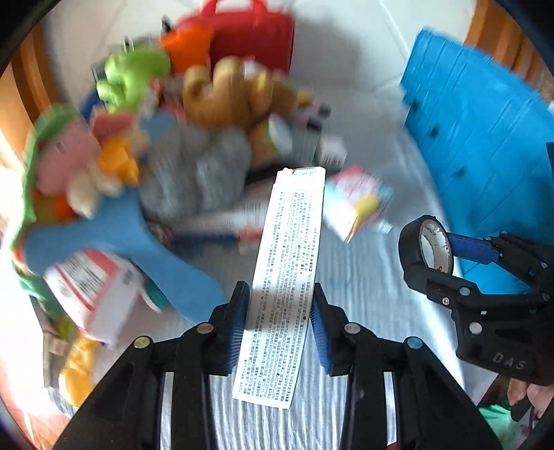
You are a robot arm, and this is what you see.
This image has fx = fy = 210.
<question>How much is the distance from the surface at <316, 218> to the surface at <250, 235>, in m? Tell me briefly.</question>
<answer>0.096 meters or so.</answer>
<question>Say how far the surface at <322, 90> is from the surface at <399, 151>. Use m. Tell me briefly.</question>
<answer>approx 0.247 meters</answer>
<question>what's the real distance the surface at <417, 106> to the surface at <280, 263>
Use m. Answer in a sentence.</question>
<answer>I'd say 0.469 meters.</answer>
